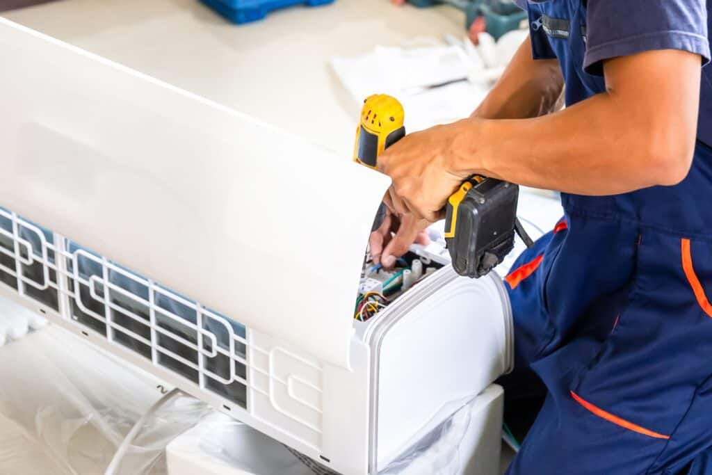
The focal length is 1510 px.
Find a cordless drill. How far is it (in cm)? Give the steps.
Location: (464, 209)
Endpoints: (361, 111), (507, 254)
Size in the image = sqrt((507 - 361)^2 + (254 - 111)^2) = 204 px
Real size ≈ 20.0 cm
Depth = focal length * real size / size in the image = 1510 * 20.0 / 204 = 148.0 cm
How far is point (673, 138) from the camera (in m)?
1.339
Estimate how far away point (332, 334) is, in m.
1.393
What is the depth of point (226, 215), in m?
1.408
